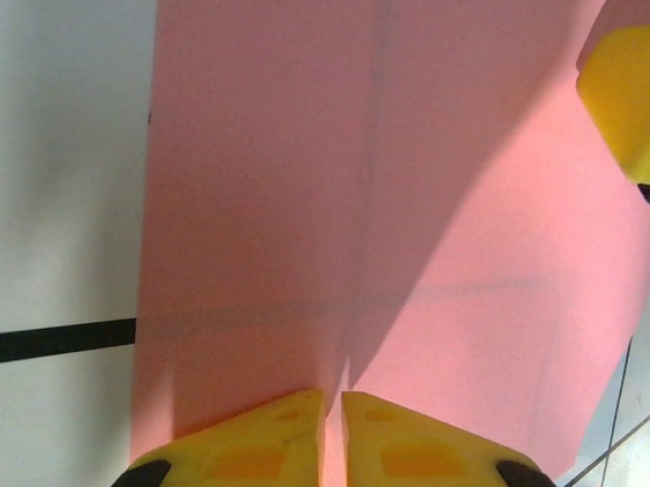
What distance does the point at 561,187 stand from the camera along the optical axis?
14.8 cm

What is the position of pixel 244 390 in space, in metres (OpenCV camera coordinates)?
(-0.015, 0.027, 0.082)

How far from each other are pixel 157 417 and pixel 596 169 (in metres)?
0.163

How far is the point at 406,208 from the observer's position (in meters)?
0.101

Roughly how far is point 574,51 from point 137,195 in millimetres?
135

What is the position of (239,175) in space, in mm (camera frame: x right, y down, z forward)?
(-14, -11, 73)

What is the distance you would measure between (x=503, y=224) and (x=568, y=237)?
46 mm

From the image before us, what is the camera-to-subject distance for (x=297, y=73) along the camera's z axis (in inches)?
3.01

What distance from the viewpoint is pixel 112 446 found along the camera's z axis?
68 millimetres

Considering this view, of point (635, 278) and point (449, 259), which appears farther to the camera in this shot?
point (635, 278)

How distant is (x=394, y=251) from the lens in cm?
10.1

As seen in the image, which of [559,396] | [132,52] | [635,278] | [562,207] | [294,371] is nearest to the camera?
[132,52]

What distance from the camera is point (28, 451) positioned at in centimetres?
6.0

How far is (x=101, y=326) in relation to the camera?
63 mm

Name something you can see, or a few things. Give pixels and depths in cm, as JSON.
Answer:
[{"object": "sheet", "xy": [418, 197], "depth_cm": 10.3}]

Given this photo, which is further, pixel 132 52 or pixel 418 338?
pixel 418 338

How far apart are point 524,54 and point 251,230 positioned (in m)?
0.091

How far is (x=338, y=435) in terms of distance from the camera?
0.101m
